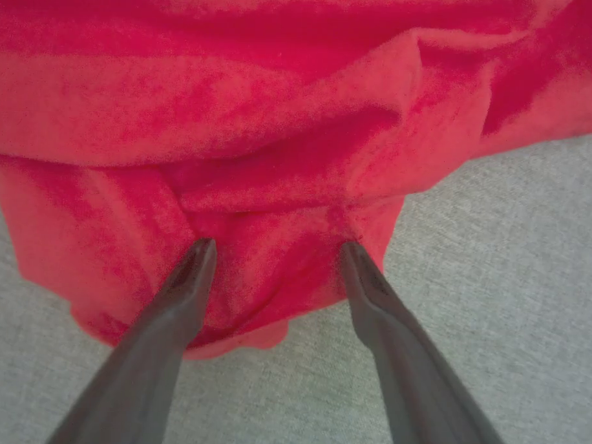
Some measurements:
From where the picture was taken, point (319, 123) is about 3.4 inches away.
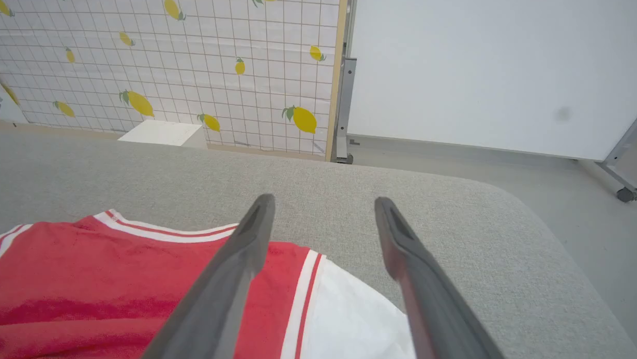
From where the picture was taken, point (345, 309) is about 8.3 inches away.
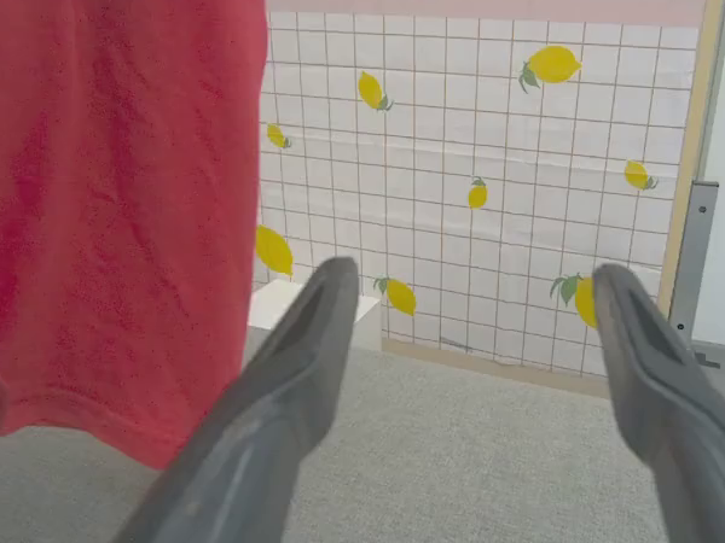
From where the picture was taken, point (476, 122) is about 33.4 inches away.
